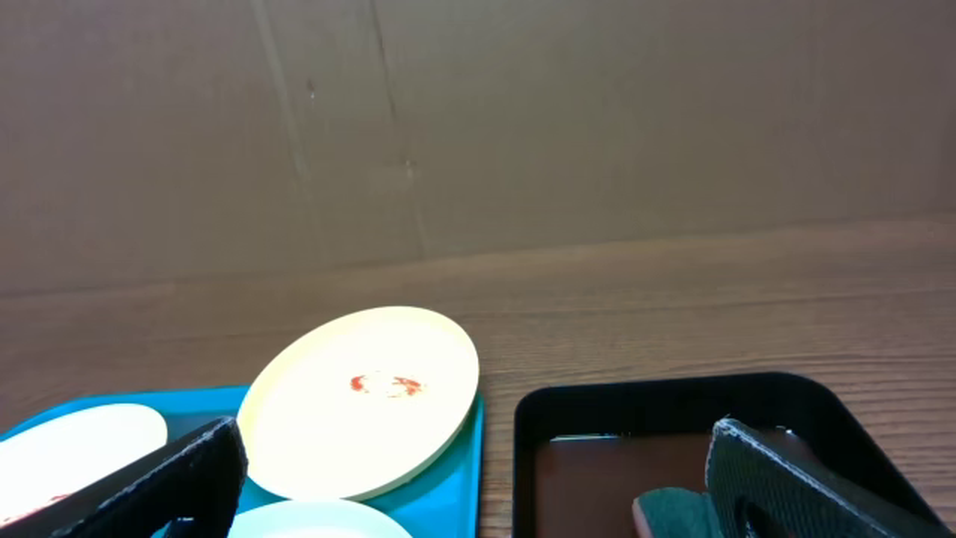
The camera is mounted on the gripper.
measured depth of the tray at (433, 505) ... 29.8 cm
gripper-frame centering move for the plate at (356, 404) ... left 9.3 cm, then down 18.3 cm
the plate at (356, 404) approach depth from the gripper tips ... 22.7 cm
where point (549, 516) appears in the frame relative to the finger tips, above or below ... below
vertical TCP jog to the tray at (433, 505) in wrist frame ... down 18.7 cm
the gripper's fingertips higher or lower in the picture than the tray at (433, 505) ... higher
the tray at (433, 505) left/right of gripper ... left
